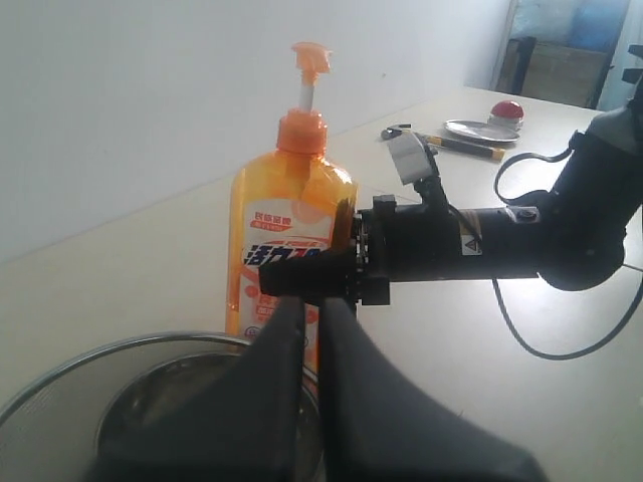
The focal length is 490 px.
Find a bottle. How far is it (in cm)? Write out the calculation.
Location: (293, 200)
Edges: (232, 188), (355, 193)
Size in pixels = sqrt((355 - 232)^2 + (193 - 188)^2) = 123 px
Physical size: about 8.9 cm
Depth = focal length * physical size / size in pixels = 490 * 8.9 / 123 = 35.5 cm
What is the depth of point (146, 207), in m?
0.72
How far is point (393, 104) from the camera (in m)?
1.34
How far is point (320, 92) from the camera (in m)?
1.01
